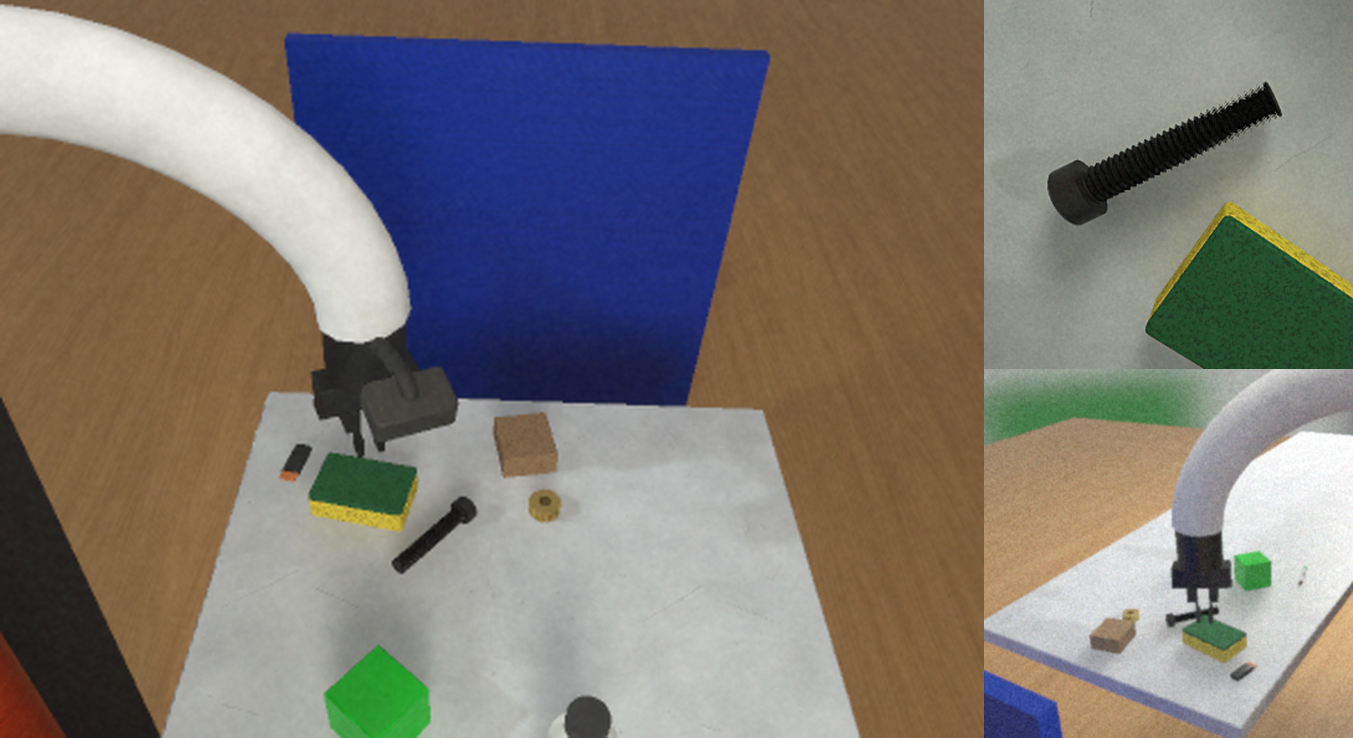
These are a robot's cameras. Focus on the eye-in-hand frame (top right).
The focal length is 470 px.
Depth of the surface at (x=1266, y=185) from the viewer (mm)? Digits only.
201
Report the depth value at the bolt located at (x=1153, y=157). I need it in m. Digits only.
0.187
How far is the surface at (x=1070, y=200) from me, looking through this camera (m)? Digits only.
0.189
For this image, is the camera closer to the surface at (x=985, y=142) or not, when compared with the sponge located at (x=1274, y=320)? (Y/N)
N
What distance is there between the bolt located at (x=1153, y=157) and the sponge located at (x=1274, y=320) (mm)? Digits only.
81
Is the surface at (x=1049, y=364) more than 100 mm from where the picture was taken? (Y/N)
Y
